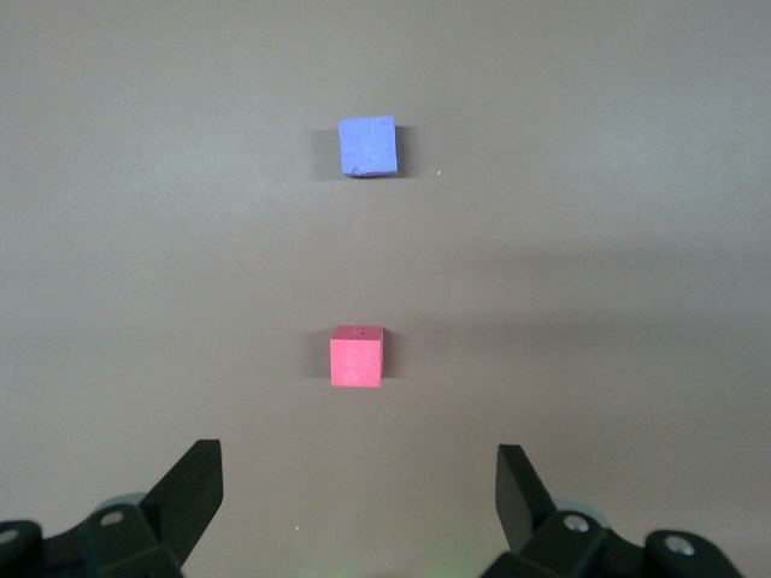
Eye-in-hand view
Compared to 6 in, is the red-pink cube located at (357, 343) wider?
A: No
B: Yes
A
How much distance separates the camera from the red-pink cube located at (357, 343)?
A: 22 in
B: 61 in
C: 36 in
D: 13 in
A
